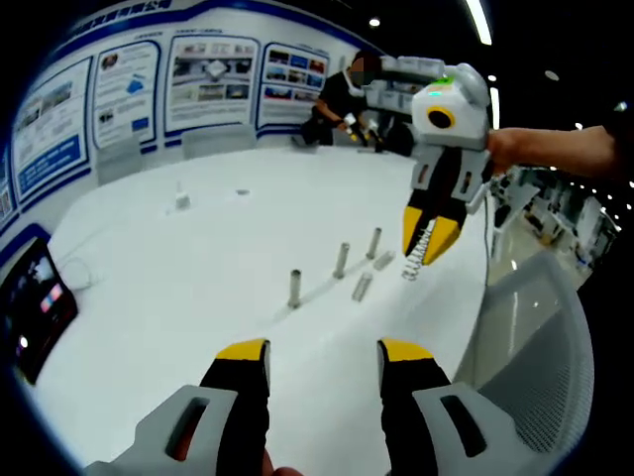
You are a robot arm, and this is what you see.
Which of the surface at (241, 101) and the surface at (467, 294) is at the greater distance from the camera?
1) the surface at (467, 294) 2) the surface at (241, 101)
2

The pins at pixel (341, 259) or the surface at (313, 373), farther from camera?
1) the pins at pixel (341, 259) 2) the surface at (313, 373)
1

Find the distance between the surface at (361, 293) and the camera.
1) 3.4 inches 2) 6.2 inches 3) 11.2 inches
3

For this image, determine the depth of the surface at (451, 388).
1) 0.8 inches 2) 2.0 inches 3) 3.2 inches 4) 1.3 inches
2

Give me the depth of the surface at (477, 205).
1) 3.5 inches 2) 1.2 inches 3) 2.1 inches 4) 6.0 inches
4

